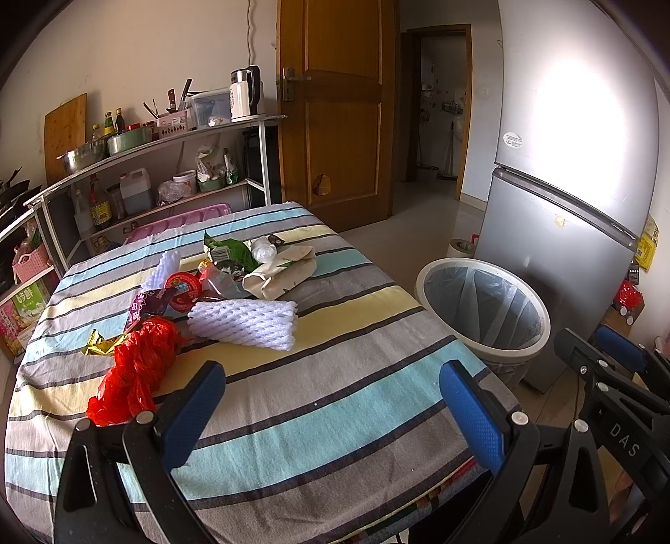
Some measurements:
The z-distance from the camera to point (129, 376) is 148 millimetres.
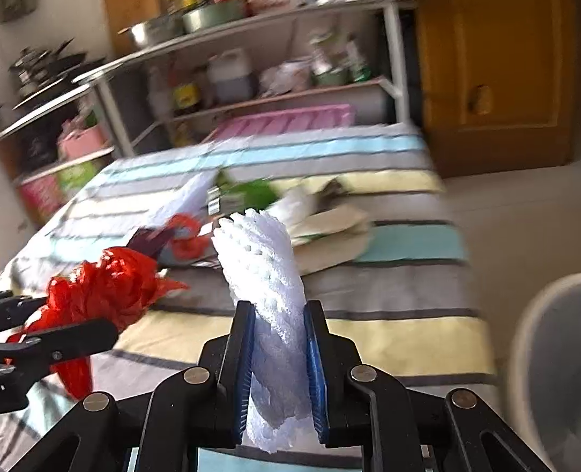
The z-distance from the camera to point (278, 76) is 1197 millimetres.
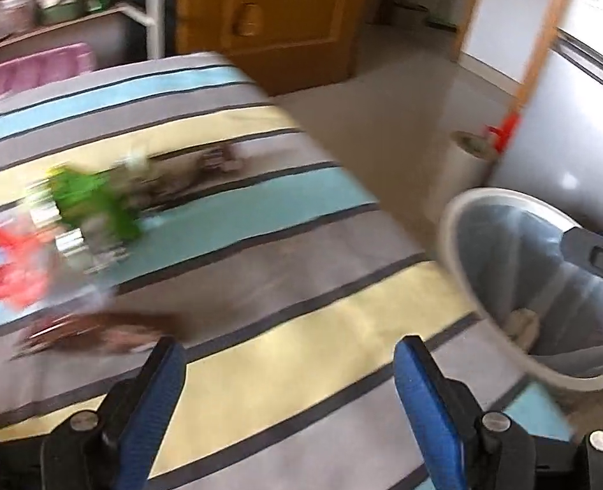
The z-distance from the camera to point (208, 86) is 357 millimetres.
